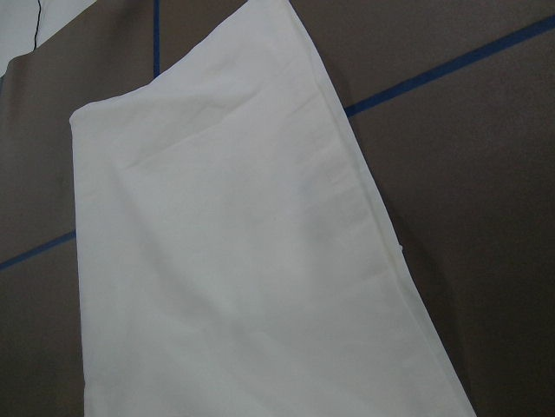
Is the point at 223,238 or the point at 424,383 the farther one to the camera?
the point at 223,238

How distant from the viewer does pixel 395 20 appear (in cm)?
34.4

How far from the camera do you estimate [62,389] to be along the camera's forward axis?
0.410 m

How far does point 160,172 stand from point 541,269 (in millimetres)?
348

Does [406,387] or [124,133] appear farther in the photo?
[124,133]

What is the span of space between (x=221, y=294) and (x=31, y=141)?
0.464m

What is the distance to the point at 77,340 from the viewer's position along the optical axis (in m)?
0.421

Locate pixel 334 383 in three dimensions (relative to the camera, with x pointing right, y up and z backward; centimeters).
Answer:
(3.8, -11.9, -27.0)

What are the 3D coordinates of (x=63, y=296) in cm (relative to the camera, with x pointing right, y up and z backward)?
(-24.4, -10.2, -45.5)

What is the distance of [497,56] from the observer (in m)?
0.289

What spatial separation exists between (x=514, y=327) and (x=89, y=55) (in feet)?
2.086

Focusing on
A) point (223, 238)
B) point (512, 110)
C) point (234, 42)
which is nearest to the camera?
point (512, 110)

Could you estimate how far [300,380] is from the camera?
28.2 centimetres

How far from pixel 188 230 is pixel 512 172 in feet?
0.882

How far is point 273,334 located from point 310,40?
10.71 inches

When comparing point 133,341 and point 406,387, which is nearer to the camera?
point 406,387

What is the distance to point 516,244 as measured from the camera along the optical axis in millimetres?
247

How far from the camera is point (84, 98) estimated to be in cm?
57.0

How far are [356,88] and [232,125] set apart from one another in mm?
128

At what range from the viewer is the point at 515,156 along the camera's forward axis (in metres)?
0.262

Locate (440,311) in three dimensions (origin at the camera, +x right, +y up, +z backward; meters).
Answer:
(0.104, -0.067, -0.257)

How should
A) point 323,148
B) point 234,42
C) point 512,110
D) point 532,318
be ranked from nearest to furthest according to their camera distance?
point 532,318 < point 512,110 < point 323,148 < point 234,42

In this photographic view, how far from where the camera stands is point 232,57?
436mm
